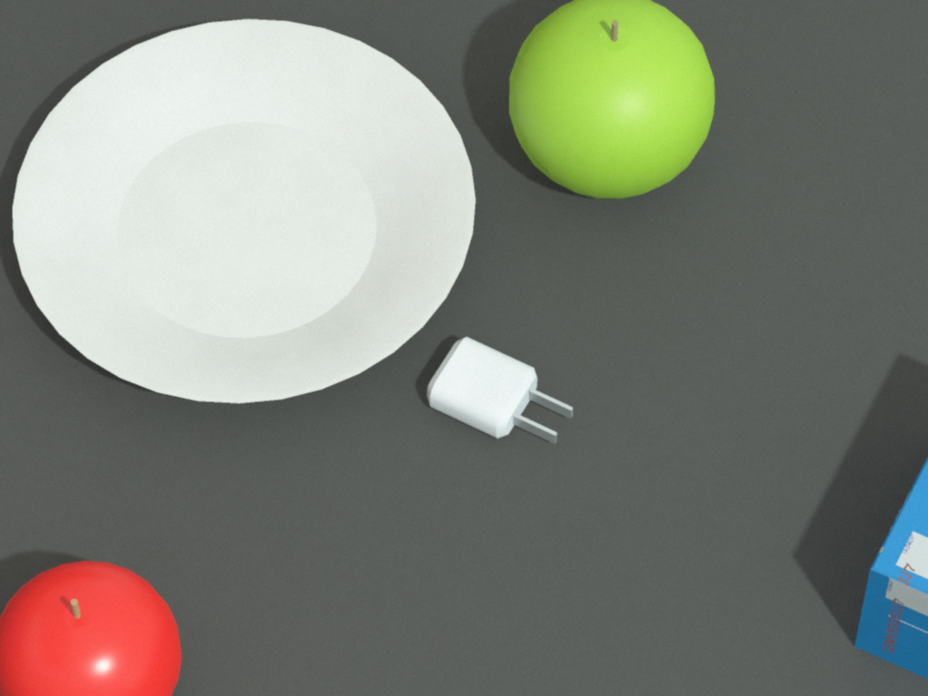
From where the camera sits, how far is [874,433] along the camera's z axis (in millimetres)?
1273

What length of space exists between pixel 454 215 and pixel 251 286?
85 mm

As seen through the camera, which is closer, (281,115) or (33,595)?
(33,595)

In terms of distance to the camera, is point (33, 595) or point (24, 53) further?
point (24, 53)

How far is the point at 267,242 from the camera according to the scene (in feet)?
4.324

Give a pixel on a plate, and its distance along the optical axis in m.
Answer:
[244,210], 1.326 m

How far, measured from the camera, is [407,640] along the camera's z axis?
1.229m

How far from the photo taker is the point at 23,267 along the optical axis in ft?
4.241

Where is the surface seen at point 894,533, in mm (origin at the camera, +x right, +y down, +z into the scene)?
(153, 66, 1179)

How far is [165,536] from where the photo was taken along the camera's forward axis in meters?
1.253

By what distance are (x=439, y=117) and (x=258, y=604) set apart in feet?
0.720

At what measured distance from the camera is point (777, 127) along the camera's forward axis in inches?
53.14

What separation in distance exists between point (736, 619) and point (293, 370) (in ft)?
0.641

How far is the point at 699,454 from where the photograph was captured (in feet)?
4.165

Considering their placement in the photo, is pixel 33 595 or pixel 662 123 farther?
pixel 662 123

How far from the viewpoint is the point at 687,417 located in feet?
4.194

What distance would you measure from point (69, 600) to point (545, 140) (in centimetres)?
26.9

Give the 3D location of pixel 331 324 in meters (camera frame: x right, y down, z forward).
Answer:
(-0.052, -0.009, 1.293)
